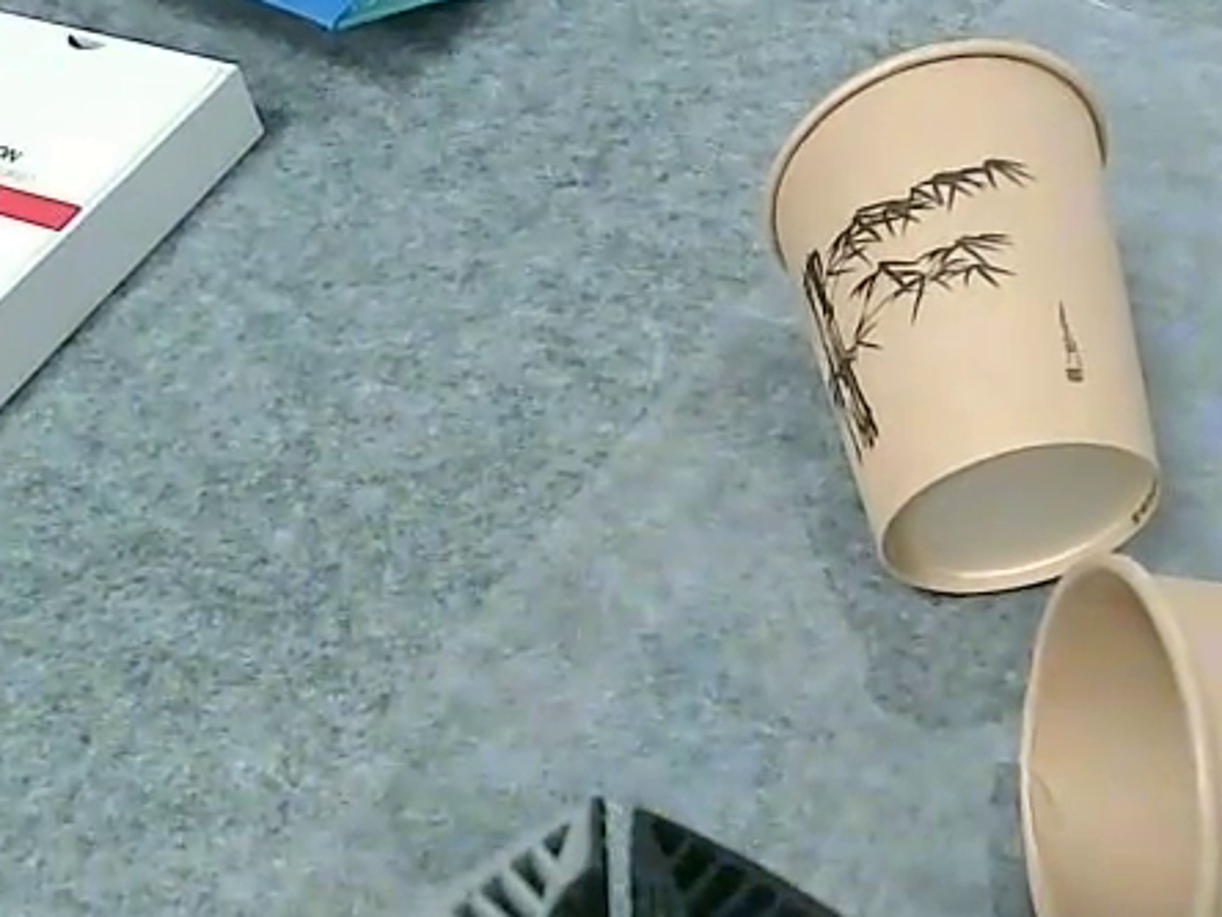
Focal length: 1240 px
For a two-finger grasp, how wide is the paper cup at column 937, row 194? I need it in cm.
5.9 centimetres
